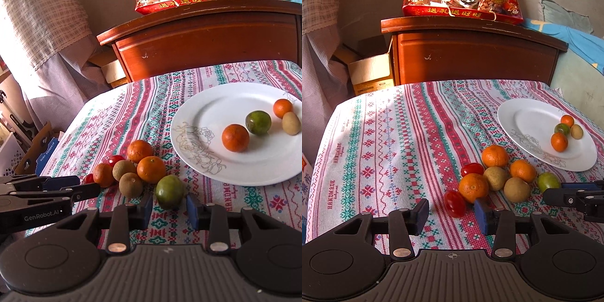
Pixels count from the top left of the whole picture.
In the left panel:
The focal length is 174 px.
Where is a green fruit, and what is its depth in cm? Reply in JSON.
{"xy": [169, 194], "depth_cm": 15.3}
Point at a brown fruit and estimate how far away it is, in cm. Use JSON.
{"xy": [131, 185], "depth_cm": 17.5}
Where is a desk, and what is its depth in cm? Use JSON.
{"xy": [266, 199], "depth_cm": 14.0}
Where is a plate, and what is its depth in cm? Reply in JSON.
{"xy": [293, 167], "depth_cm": 13.7}
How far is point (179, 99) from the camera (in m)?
0.29
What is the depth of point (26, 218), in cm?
9.4
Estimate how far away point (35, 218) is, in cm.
10.2
